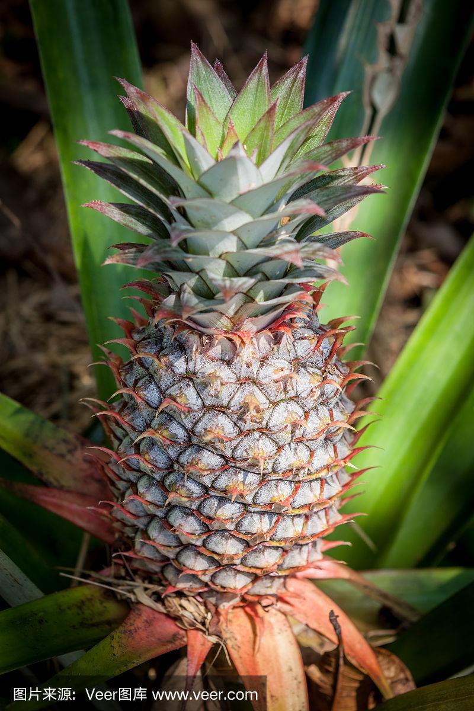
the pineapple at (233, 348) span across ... 117 mm
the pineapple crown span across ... 138 mm
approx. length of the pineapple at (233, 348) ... 283 mm
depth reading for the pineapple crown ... 344 mm
